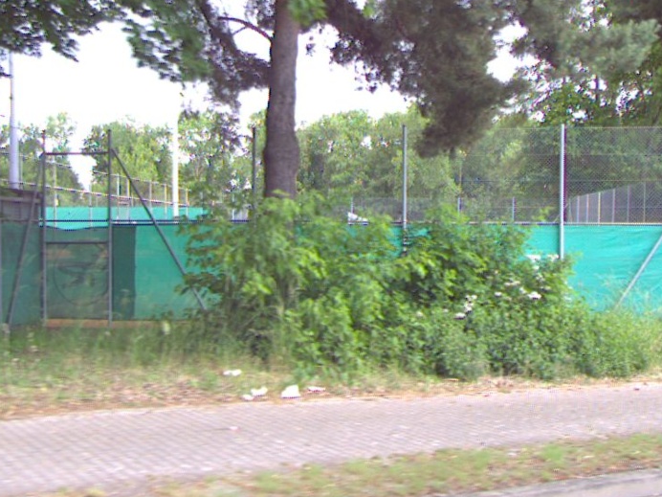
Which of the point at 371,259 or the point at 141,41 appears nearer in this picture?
the point at 141,41

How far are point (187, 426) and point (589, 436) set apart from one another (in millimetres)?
3204

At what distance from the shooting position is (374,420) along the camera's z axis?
793 cm

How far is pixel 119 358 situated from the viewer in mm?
10269

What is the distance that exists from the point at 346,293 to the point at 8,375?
424 centimetres

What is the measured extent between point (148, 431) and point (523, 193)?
51.5 m

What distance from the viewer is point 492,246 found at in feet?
41.4

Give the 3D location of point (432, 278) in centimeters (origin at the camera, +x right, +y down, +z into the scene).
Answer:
(122, 35, 1159)

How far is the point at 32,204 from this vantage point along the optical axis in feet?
63.8

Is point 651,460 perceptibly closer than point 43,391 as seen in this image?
Yes

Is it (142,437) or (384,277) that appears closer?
(142,437)

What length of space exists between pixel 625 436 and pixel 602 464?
42.2 inches

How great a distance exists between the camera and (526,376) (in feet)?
36.2

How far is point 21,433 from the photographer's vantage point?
6.70m

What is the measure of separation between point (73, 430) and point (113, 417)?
1.93 ft

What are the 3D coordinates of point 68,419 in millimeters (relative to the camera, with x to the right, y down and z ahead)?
(-2083, 1301, 7277)

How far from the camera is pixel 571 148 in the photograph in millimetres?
56252

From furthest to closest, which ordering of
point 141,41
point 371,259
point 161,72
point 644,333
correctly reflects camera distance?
point 644,333
point 371,259
point 161,72
point 141,41

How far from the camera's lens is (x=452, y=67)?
1304 centimetres

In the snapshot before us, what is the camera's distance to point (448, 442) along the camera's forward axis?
7.31 m

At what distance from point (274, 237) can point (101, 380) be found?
2.84 metres

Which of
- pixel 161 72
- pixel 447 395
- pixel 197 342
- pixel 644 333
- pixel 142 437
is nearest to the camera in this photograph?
pixel 142 437

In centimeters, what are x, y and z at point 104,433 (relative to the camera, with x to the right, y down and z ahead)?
(-170, 133, 689)
